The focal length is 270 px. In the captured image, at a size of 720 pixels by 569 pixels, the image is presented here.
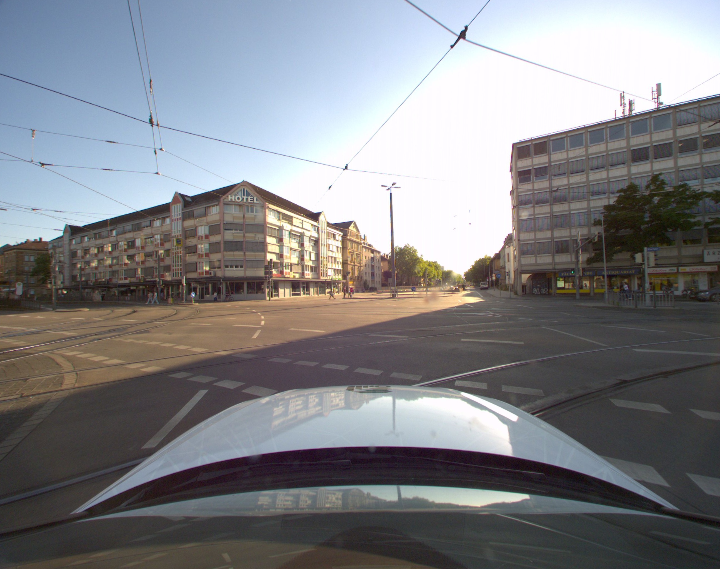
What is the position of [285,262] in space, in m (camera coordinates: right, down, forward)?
(-14.82, -3.73, 50.35)

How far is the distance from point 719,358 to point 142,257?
70.7 meters

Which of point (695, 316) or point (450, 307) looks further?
point (450, 307)

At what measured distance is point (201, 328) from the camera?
10.5m

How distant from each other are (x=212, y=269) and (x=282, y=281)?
11574 mm

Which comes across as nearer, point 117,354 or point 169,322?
point 117,354

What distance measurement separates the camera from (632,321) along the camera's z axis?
10.3m

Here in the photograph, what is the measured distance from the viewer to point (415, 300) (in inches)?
1085

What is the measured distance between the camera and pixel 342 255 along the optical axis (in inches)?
3062

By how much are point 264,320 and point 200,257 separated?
1592 inches

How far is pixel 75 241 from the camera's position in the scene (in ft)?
220

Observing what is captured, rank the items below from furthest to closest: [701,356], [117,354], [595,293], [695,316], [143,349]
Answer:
[595,293]
[695,316]
[143,349]
[117,354]
[701,356]

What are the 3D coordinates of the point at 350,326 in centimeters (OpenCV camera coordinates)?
(-55, 165, 1038)

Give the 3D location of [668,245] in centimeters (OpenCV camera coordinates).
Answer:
(3584, -441, 3182)

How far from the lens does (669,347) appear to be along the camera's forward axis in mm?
6026

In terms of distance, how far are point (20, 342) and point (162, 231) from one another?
51256 mm

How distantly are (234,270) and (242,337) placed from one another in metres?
39.6

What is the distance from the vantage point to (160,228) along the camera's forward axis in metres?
50.9

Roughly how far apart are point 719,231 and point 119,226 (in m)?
92.3

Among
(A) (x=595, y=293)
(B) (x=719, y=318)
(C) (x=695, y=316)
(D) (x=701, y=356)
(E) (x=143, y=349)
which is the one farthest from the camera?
(A) (x=595, y=293)

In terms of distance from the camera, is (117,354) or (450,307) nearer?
(117,354)

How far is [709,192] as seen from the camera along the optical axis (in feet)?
88.7

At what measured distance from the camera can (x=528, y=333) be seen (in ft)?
26.6
